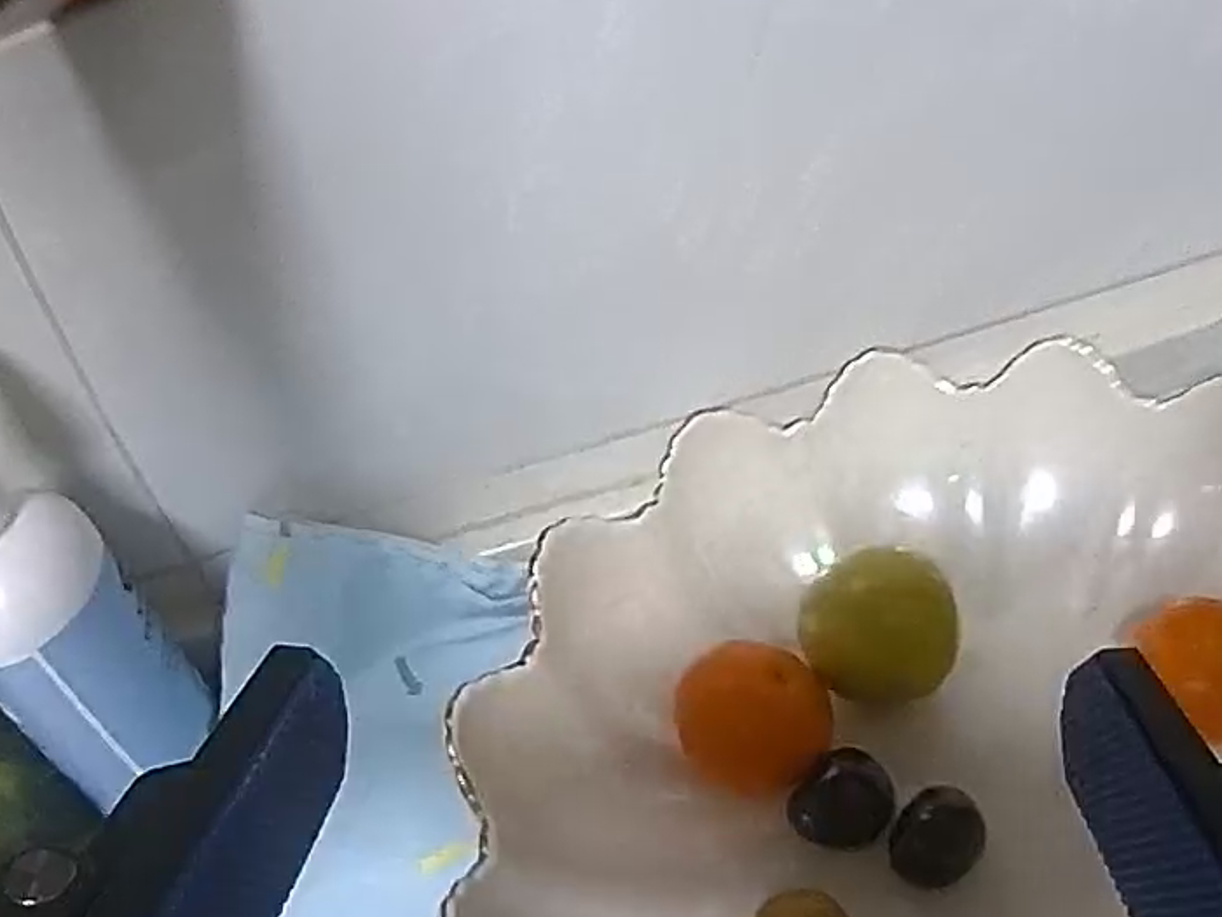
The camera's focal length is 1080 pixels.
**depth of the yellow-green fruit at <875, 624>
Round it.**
29 cm

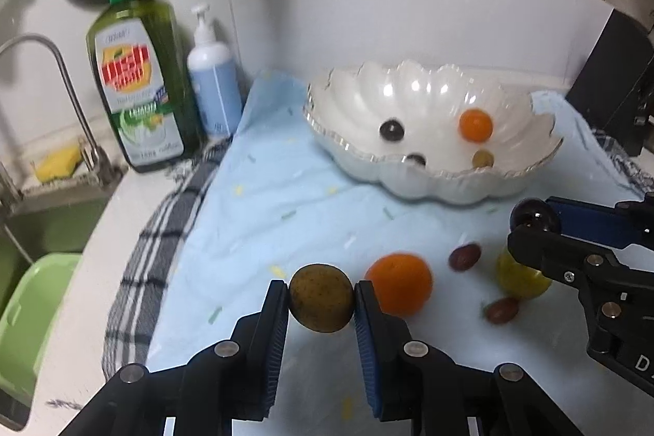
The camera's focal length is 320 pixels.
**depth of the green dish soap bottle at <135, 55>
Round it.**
28 cm

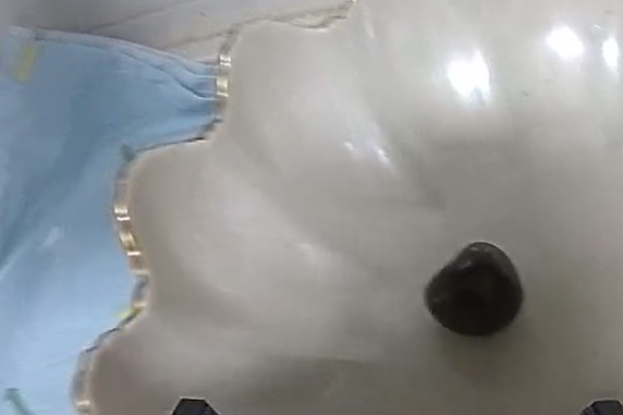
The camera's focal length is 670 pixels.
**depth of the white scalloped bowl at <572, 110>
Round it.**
25 cm

